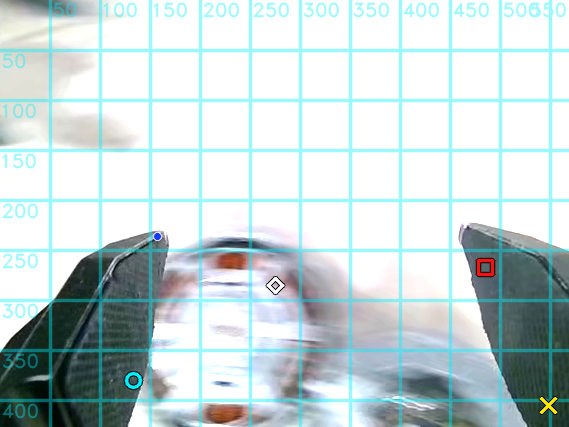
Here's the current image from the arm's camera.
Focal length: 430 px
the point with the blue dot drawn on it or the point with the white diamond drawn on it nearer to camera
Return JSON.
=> {"answer": "point with the blue dot drawn on it"}
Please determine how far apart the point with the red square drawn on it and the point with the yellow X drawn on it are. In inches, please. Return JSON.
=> {"answer_in": 1.2}
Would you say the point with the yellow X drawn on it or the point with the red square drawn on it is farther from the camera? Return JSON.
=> {"answer": "point with the red square drawn on it"}
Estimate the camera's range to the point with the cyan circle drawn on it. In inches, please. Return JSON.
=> {"answer_in": 3.3}
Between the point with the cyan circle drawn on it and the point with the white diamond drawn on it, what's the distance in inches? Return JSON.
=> {"answer_in": 4.6}
